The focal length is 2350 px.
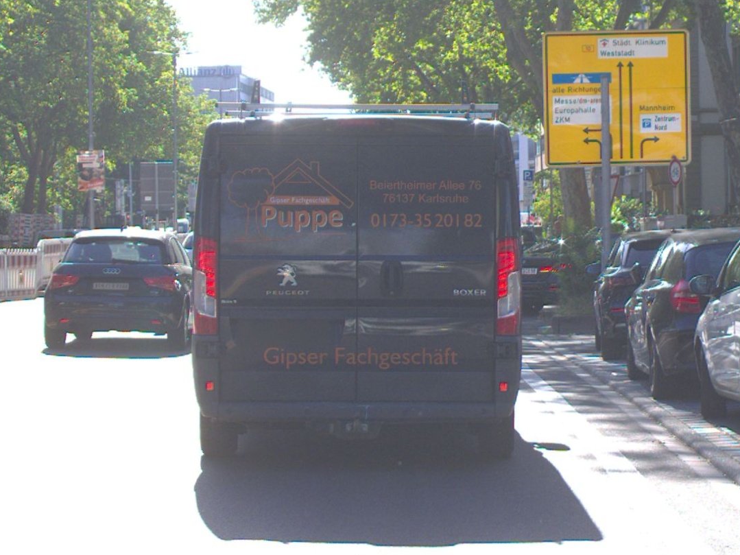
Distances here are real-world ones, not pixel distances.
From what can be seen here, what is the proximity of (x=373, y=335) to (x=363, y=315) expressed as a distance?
13cm

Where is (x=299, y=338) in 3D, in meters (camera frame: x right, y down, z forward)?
(-0.42, 0.36, 13.95)

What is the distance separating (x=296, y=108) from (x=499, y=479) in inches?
99.9

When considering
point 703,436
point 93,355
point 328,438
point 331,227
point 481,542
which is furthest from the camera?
point 93,355

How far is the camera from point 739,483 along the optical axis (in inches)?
549

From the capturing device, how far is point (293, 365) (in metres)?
13.9

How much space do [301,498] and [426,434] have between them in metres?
1.15

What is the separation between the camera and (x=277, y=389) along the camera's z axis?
1394 cm

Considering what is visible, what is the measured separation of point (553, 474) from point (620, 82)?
40452 millimetres

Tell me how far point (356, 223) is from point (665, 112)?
40.8m

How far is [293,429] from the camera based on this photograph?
13.9 m

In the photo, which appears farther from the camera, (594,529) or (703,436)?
(703,436)

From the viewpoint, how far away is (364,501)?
13.1 m

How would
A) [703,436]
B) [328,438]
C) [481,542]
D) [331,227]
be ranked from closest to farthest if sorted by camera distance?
[481,542] → [331,227] → [328,438] → [703,436]

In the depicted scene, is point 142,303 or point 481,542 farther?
point 142,303

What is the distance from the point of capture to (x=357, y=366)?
13.9 metres

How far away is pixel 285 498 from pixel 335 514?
2.43ft

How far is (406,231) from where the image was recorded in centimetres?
1391

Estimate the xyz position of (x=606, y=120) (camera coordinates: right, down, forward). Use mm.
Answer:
(5470, -3597, 54168)

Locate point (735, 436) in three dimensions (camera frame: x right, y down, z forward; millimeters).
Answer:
(2574, 1116, 16521)

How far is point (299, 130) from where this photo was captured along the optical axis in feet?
45.5

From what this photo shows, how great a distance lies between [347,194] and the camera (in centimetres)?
1392

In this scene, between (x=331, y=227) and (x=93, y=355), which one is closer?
(x=331, y=227)
